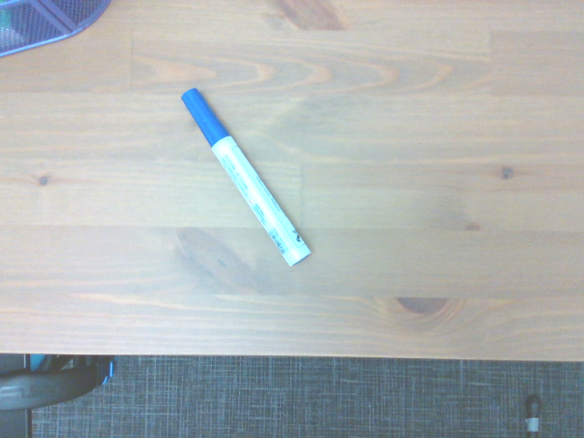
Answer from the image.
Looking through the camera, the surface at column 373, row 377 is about one hundred fourteen centimetres away.
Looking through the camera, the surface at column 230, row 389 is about one hundred fourteen centimetres away.
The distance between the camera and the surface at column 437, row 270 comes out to thirty-eight centimetres.
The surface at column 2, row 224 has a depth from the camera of thirty-eight centimetres.
